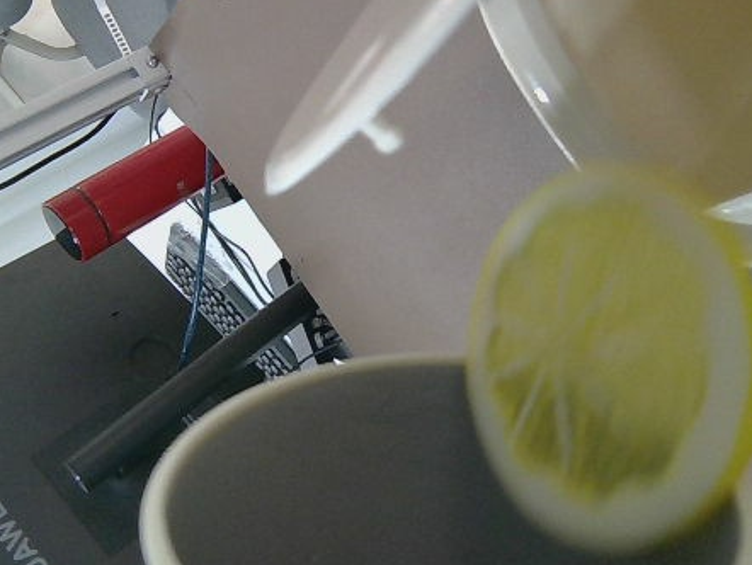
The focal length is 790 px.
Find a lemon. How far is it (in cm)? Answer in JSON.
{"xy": [618, 354], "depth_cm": 13.4}
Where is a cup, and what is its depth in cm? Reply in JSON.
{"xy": [327, 521], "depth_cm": 14.1}
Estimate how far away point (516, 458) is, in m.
0.144
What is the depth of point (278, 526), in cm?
13.5
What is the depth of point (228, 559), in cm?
12.6
